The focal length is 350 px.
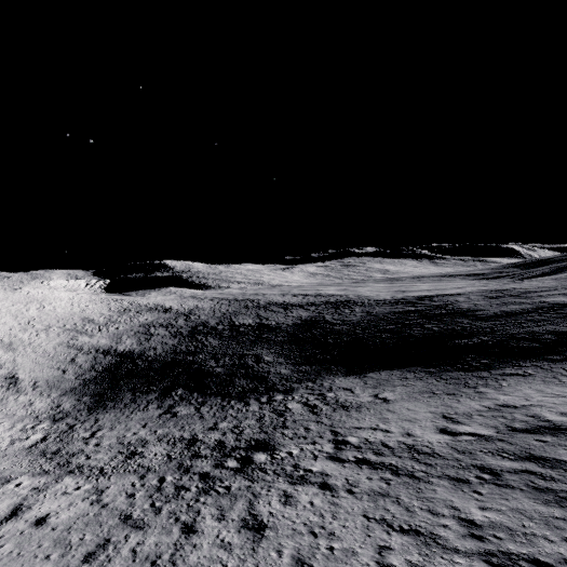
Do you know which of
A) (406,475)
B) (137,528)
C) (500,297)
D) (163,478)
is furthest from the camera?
(500,297)

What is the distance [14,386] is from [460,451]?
50.7m

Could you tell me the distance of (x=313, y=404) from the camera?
25.6 meters

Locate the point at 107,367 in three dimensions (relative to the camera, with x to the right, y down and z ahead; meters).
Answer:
(-25.89, 12.37, 49.20)

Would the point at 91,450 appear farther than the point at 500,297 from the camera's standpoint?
No

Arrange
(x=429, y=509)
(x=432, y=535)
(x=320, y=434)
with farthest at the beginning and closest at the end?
1. (x=320, y=434)
2. (x=429, y=509)
3. (x=432, y=535)

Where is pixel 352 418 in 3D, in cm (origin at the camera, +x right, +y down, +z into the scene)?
(392, 788, 2075)

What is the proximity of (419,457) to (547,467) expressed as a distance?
12.7 feet

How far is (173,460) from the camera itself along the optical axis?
18.5m

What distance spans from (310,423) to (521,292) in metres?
48.4

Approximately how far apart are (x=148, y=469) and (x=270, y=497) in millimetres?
8676

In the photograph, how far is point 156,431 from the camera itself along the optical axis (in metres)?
25.5

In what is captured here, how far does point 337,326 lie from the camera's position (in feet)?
173

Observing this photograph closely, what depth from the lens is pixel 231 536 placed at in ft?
32.7

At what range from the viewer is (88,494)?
15135mm

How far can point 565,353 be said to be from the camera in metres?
24.8

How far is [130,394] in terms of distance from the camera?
125 ft

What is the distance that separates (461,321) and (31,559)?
4205 centimetres

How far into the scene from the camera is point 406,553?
8.23 meters

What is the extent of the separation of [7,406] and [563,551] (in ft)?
158

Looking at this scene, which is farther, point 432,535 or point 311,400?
point 311,400

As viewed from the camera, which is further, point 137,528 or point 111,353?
point 111,353

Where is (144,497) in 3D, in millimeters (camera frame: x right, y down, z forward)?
(-5709, 8690, 13936)
